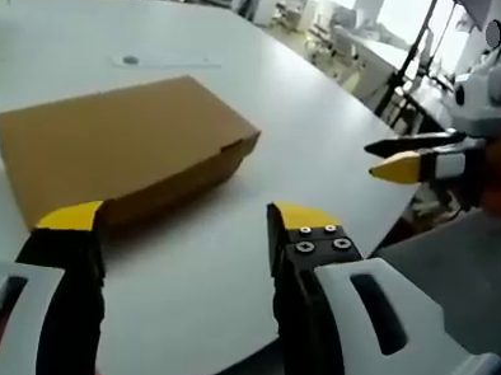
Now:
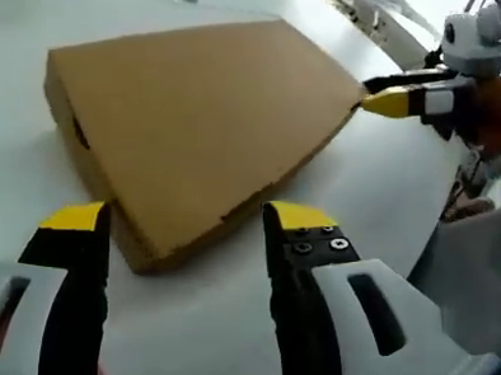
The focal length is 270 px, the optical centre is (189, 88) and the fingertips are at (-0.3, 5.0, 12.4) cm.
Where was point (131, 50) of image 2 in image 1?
[71, 111]
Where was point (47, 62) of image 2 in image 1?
out of view
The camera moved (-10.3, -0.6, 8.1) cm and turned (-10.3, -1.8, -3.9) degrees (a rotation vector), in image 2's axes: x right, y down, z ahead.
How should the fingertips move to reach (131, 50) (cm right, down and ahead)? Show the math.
Match in image 1: (71, 111)
Lens distortion: too large to triangulate
Depth by eye ≈ 19.9 cm
Right of the camera ≈ -4.4 cm
Down from the camera ≈ -2.9 cm
Offset = (right, down, depth) − fingertips = (-4.4, -2.9, 19.9) − (-0.3, 5.0, 12.4) = (-4.1, -7.9, 7.5) cm
Between the fingers? no
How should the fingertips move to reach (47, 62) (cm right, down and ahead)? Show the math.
Match in image 1: out of view, so can't triangulate
Depth by eye ≈ 17.7 cm
Right of the camera ≈ -10.4 cm
Down from the camera ≈ -1.9 cm
Offset = (right, down, depth) − fingertips = (-10.4, -1.9, 17.7) − (-0.3, 5.0, 12.4) = (-10.1, -6.9, 5.3) cm
Between the fingers? no
